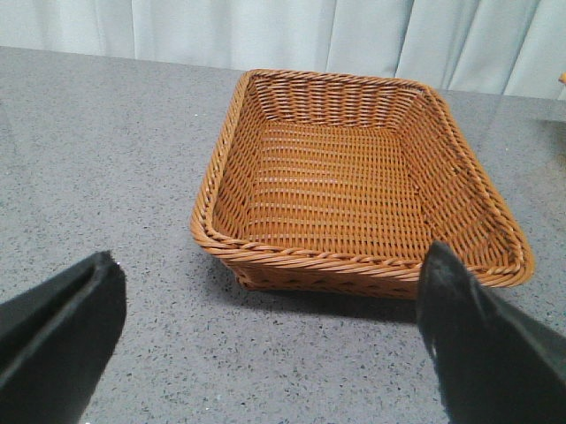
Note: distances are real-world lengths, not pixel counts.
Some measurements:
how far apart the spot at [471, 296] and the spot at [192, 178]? 0.396m
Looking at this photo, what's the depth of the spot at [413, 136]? 0.514m
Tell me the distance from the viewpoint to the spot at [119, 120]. 0.546m
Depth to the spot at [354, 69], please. 0.732m
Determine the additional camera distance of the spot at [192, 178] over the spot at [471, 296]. 0.371m
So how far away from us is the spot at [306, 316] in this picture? 0.325m
